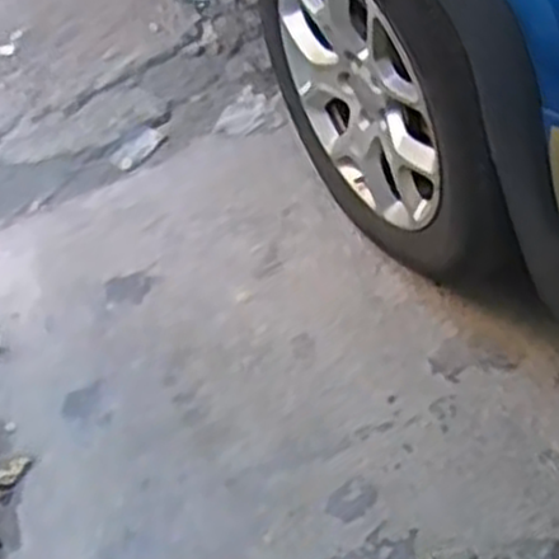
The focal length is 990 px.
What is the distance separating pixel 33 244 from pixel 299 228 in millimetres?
457

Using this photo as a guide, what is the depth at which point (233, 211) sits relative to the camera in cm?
183.3

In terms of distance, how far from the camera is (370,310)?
5.613 ft

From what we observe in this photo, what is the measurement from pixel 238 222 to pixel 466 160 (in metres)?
0.566

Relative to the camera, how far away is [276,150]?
1.900 meters

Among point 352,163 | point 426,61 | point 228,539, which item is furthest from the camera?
point 352,163

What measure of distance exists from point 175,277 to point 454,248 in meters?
0.503

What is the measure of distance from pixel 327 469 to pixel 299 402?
126 millimetres

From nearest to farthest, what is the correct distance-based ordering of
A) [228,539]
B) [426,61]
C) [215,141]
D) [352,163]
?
[426,61], [228,539], [352,163], [215,141]

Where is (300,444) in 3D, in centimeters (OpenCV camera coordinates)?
(3.6, 25.5, 157.5)

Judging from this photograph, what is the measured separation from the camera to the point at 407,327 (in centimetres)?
168.1

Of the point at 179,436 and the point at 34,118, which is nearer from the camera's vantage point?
the point at 179,436

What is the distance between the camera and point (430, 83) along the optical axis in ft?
4.461

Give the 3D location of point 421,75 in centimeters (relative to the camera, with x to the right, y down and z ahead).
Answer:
(19.9, -28.8, 136.9)

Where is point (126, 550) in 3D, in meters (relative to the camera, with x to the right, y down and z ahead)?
(-0.213, 0.386, 1.495)

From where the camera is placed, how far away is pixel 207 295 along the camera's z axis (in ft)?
5.693

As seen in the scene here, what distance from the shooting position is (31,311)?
1.718 metres

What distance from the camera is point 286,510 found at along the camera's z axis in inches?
59.94

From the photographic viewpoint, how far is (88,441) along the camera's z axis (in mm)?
1610

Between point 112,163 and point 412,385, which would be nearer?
point 412,385

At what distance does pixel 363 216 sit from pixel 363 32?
378mm

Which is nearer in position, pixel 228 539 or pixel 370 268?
pixel 228 539

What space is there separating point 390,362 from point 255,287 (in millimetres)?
279
